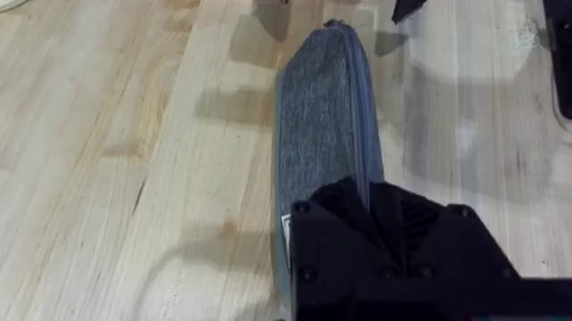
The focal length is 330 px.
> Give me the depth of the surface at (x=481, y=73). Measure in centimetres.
33.3 cm.
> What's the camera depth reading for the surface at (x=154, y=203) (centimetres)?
28.3 cm.
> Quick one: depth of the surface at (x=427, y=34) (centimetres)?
35.0 cm.
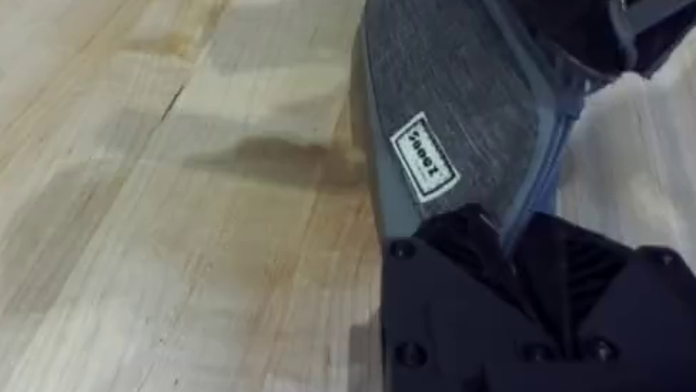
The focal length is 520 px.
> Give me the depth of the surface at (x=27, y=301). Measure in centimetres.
21.9 cm.
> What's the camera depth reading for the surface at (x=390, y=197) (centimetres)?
21.8 cm.
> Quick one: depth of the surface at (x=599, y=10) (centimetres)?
14.7 cm.
